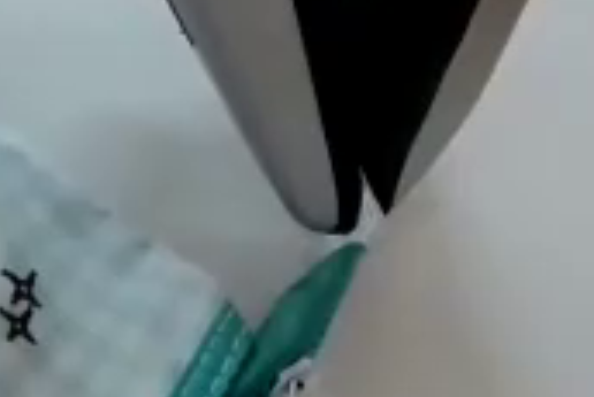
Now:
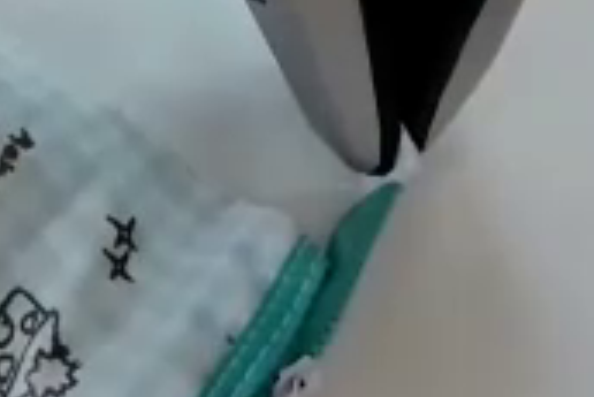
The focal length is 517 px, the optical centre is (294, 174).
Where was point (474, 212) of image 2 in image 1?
[446, 277]
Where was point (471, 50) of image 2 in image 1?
[441, 99]
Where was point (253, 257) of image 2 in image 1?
[170, 328]
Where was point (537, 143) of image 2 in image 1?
[521, 196]
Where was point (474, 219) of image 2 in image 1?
[446, 285]
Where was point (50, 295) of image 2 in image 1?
out of view
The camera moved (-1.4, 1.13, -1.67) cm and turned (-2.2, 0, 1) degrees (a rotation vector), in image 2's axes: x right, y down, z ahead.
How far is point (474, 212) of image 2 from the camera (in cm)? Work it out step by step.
Match in image 1: (446, 277)
Lens distortion: small
Without the rotation = (446, 277) rotated by (2.2, 0, -1) degrees = (447, 254)
Disparity in y = 254 - 212 = 42 px
Pixels from centre = 254 - 174 = 80 px
Depth = (focal length * move down - pixels from centre * move ahead) / disparity = (517 * 1.13 - 80 * (-1.67)) / 42 = (584.21 - (-133.6)) / 42 = 717.81 / 42 = 17.1 cm
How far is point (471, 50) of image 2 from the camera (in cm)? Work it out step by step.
Match in image 1: (441, 99)
Lens distortion: too large to triangulate
Depth ~ 13.8 cm
